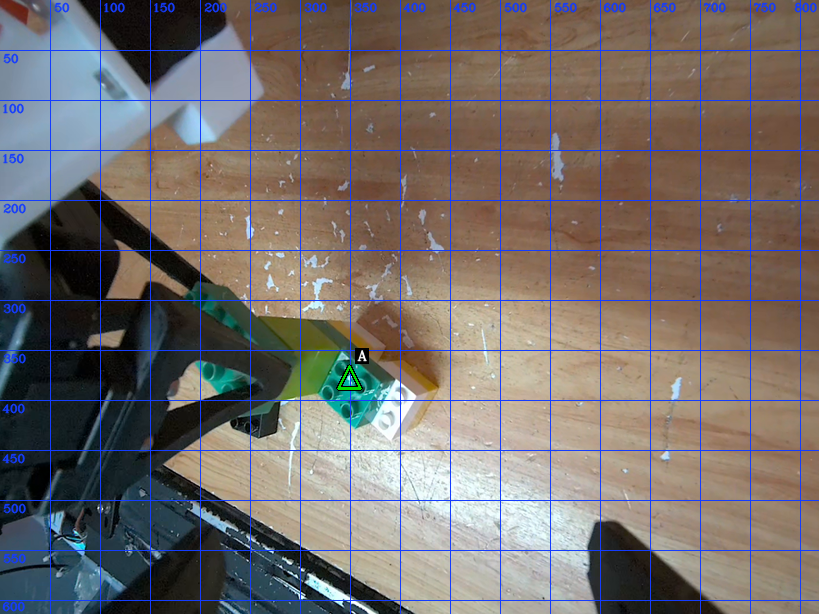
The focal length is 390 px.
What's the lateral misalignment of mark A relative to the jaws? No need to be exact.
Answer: The side-to-side move that centers the gripper on mark A is 3 cm to the left.
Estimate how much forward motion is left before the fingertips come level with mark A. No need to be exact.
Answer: The forward distance from the fingertips along the gripper's axis to mark A is 13 cm.
